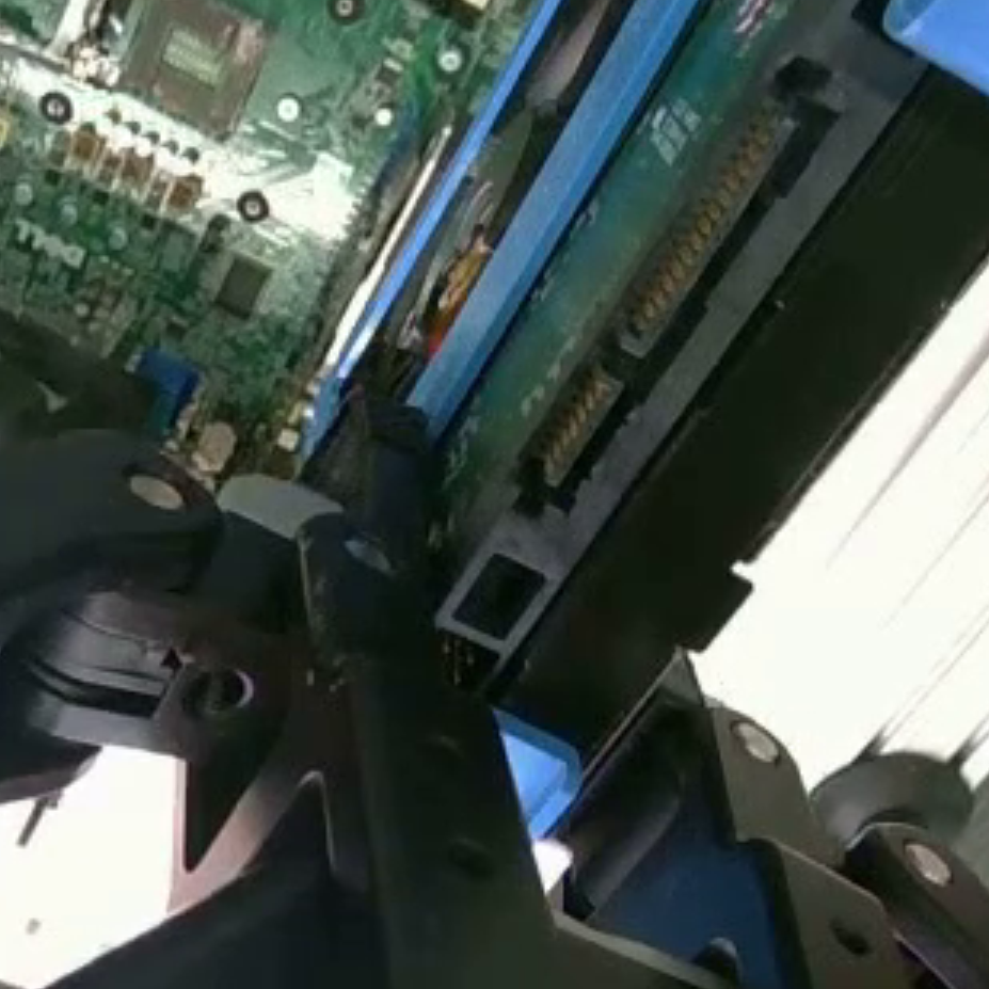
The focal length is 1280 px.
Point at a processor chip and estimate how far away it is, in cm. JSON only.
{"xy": [200, 49], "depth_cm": 42.3}
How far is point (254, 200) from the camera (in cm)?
44.8
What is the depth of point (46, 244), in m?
0.460
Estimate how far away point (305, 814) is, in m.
0.092
